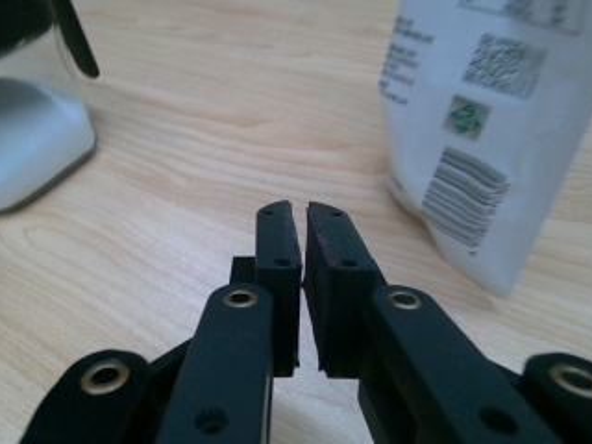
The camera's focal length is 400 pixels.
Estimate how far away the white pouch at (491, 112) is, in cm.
13.1
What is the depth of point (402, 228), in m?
0.176
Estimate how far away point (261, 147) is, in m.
0.219
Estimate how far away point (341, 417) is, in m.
0.122
